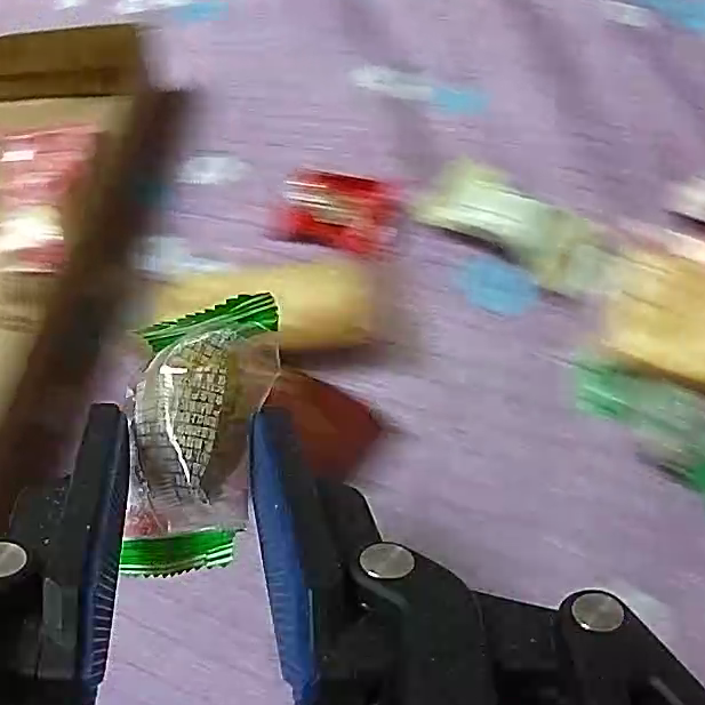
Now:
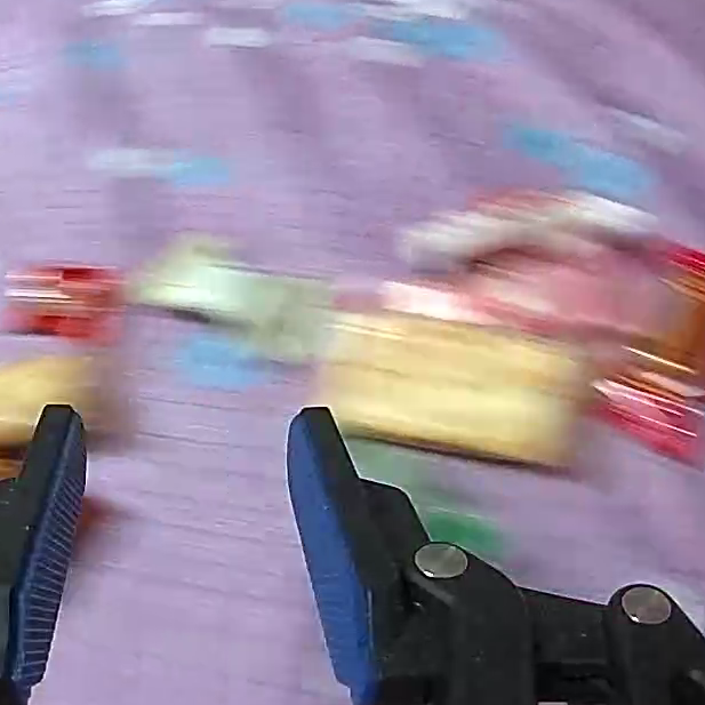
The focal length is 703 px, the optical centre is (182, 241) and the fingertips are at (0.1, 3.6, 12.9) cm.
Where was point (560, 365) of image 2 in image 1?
out of view
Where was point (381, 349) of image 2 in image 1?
[660, 288]
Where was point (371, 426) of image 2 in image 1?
[646, 361]
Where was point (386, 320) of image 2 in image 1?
[666, 262]
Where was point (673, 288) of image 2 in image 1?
out of view
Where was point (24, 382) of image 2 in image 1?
[290, 288]
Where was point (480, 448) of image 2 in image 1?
out of view
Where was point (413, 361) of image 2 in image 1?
[688, 304]
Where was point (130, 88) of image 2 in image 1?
[380, 14]
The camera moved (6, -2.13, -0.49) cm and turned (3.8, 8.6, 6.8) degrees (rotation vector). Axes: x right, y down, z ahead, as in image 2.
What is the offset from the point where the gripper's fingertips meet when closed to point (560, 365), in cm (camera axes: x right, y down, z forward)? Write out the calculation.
Same point in image 1: out of view, so can't triangulate
Depth by eye ~ 17.8 cm
Right of the camera ~ 10.8 cm
Down from the camera ~ 3.5 cm
Offset = (right, down, depth) - fingertips = (10.8, 3.5, 17.8) - (0.1, 3.6, 12.9) = (10.7, -0.1, 4.9) cm
Is that point where the fingertips would close? no
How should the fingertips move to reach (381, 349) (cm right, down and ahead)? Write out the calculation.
Same point in image 1: (660, 288)
Lens distortion: too large to triangulate
Depth by eye ~ 19.9 cm
Right of the camera ~ 5.8 cm
Down from the camera ~ 3.1 cm
Offset = (right, down, depth) - fingertips = (5.8, 3.1, 19.9) - (0.1, 3.6, 12.9) = (5.7, -0.5, 7.0) cm
Is that point where the fingertips would close? no
